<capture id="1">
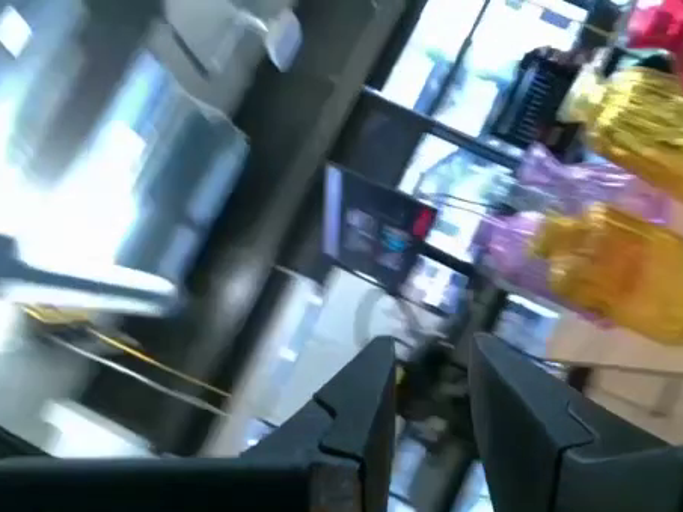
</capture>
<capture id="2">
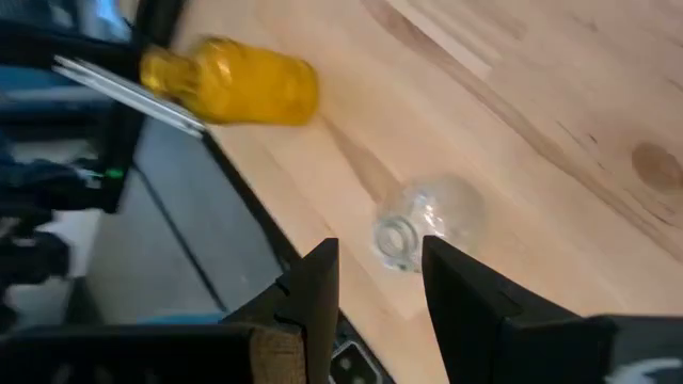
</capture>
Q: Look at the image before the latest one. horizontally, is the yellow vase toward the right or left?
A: right
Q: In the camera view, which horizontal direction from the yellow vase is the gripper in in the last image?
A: right
